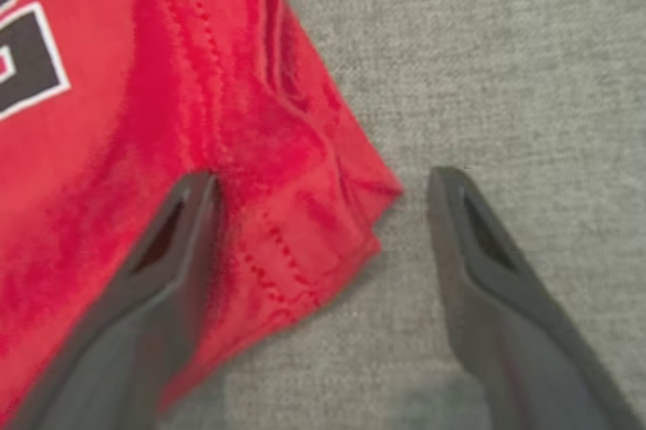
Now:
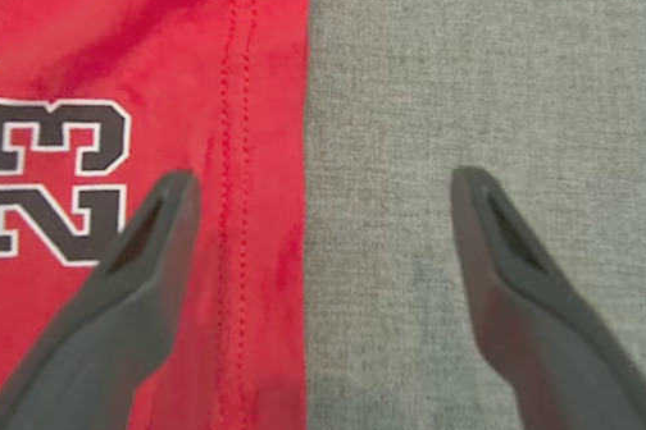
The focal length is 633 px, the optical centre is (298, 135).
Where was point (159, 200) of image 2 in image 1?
on the gripper
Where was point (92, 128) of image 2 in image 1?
moved
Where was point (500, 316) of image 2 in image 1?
on the gripper
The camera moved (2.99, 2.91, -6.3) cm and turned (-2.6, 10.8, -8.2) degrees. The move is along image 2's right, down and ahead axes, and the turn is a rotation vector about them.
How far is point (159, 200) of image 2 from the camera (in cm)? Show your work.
Match in image 1: it moves with the camera, so can't triangulate
Depth ≈ 9.7 cm
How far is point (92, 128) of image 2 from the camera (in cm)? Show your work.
Match in image 1: it moved, so can't triangulate
Depth ≈ 13.7 cm
